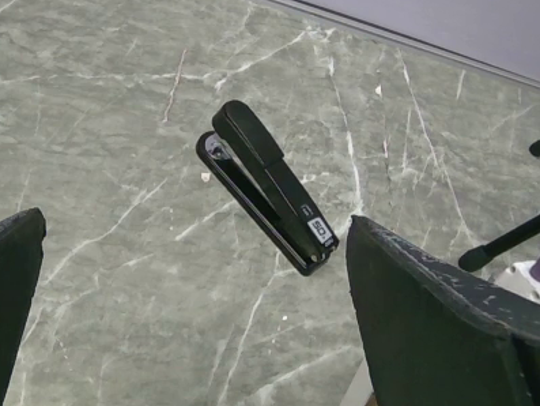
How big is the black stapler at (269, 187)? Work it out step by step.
True span ≈ 14.4 cm
Opposite edges: (213, 119), (328, 257)
Span in pixels = √((328 - 213)² + (257 - 119)²) = 180 px
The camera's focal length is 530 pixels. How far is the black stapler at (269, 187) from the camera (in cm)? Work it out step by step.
Depth = focal length · true span / span in pixels = 530 · 14.4 / 180 = 42.4 cm
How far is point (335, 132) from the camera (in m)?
0.539
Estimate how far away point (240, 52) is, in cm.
57.3
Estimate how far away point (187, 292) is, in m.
0.396
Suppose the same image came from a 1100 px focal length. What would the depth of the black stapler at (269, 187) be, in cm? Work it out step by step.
Depth = focal length · true span / span in pixels = 1100 · 14.4 / 180 = 88.0 cm
